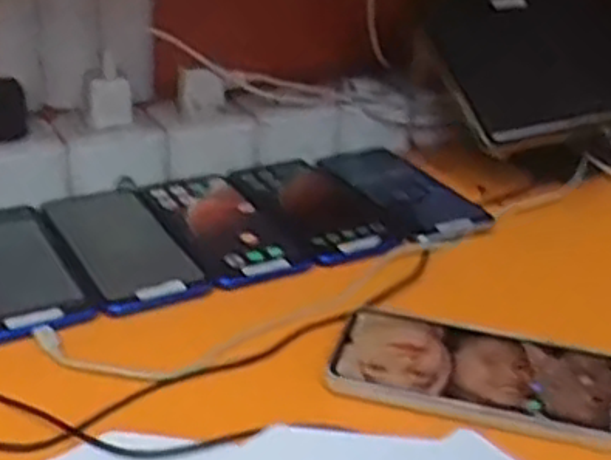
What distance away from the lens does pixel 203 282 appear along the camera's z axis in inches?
23.36

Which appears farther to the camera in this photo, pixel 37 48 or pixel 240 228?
pixel 37 48

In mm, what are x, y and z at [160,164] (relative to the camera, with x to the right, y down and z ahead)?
(-121, -54, 737)

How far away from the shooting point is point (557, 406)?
0.490m

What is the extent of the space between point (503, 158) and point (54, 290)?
0.429m

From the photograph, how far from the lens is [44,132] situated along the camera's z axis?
704 mm

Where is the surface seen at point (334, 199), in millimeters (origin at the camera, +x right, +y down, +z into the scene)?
(24, -25, 716)

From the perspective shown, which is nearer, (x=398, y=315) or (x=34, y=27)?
(x=398, y=315)

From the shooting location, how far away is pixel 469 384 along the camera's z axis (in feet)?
1.679

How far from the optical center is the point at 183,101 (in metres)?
0.757

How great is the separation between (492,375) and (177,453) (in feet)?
0.610

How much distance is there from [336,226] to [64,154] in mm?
223

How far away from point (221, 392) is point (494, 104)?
514 millimetres

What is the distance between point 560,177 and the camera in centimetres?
85.7

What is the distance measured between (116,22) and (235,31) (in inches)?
12.54

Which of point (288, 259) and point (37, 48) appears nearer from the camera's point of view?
point (288, 259)

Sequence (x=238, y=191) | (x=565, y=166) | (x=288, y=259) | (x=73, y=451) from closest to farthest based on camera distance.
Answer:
(x=73, y=451), (x=288, y=259), (x=238, y=191), (x=565, y=166)

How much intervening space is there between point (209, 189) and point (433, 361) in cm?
27.9

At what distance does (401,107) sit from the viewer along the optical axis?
2.734 ft

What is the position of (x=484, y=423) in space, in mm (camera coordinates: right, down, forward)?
(97, 104, 486)

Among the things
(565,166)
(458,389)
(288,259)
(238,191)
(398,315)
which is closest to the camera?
(458,389)

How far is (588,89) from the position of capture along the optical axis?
856 mm

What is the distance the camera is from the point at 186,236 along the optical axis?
2.119 ft
